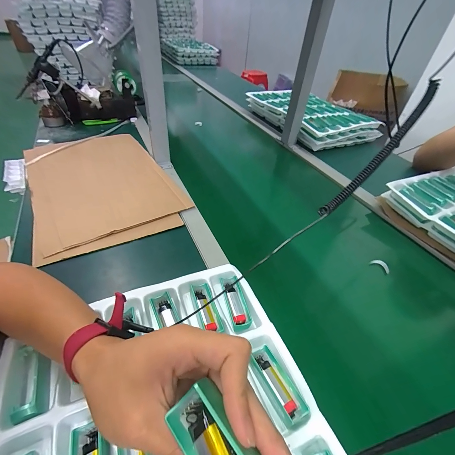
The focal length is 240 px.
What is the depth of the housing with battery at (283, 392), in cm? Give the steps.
Edge pixels: (256, 350), (300, 424)
Physical span ≈ 10.2 cm
Span in the image = √((300 - 256)² + (424 - 350)²) = 86 px
Distance from the camera = focal length × physical span / span in the image = 240 × 10.2 / 86 = 28.5 cm
